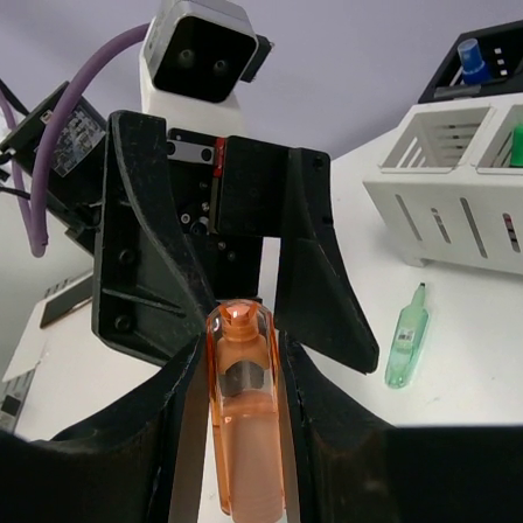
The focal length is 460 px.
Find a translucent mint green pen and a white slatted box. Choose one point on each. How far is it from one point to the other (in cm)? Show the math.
Translucent mint green pen: pixel (413, 318), depth ≈ 44.8 cm
White slatted box: pixel (452, 203), depth ≈ 37.9 cm
Difference in the image plane ≈ 10.0 cm
Depth difference = 44.8 − 37.9 = 6.9 cm
Distance = √(difference in the image plane² + depth difference²) = √(10.0² + 6.9²) = 12.1 cm
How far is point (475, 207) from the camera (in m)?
0.367
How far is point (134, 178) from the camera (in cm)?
18.2
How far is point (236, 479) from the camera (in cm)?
15.3
